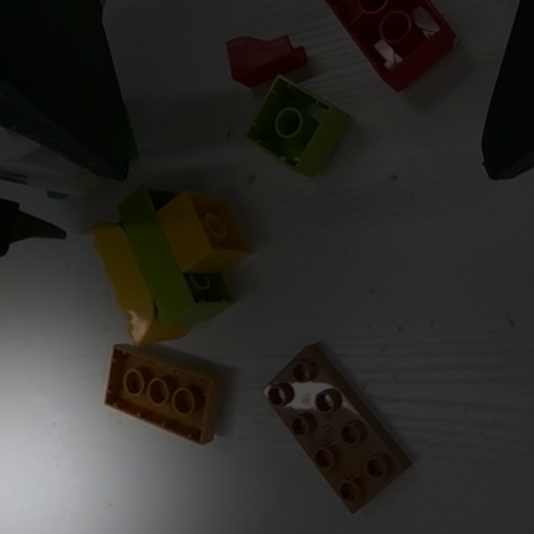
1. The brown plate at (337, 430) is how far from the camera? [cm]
24.6 cm
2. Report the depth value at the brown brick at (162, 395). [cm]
29.5 cm
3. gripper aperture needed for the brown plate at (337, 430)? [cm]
3.3 cm
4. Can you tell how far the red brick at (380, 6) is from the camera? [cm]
24.0 cm
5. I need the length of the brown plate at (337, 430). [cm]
6.2 cm
